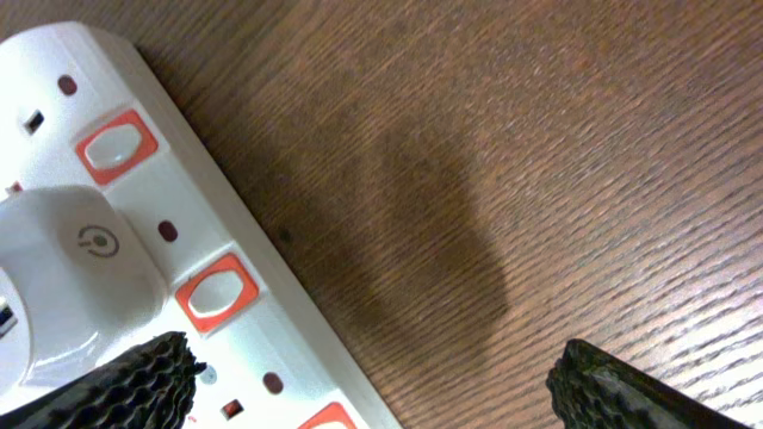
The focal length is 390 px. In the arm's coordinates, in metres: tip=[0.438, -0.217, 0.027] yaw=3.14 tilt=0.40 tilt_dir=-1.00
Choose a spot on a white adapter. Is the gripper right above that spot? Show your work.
White adapter: at (72, 262)
Spot straight below the gripper: (401, 309)
Error right in the image ~ -0.066 m
Error up in the image ~ 0.024 m
Image right, in the arm's axes = (cos(yaw), sin(yaw)) = (cos(3.14), sin(3.14)) = (-1.000, 0.002)
Image up, in the arm's axes = (-sin(yaw), cos(yaw)) = (-0.002, -1.000)
Move = error right * image right + error up * image up = -0.066 * (-1.000, 0.002) + 0.024 * (-0.002, -1.000) = (0.066, -0.024) m
Goal = tip + move = (0.438, -0.217) + (0.066, -0.024) = (0.504, -0.241) m
Length of the move = sqrt(0.066**2 + (-0.024)**2) = 0.070 m
Lined up (within 0.02 m)? 0.070 >= 0.02, so no
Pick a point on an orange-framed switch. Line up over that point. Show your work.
Orange-framed switch: at (215, 292)
Spot straight below the gripper: (401, 309)
Error right in the image ~ -0.051 m
Error up in the image ~ 0.009 m
Image right, in the arm's axes = (cos(yaw), sin(yaw)) = (cos(3.14), sin(3.14)) = (-1.000, 0.002)
Image up, in the arm's axes = (-sin(yaw), cos(yaw)) = (-0.002, -1.000)
Move = error right * image right + error up * image up = -0.051 * (-1.000, 0.002) + 0.009 * (-0.002, -1.000) = (0.051, -0.009) m
Goal = tip + move = (0.438, -0.217) + (0.051, -0.009) = (0.489, -0.226) m
Length of the move = sqrt(0.051**2 + (-0.009)**2) = 0.052 m
Lined up already (within 0.02 m)? 0.052 >= 0.02, so no
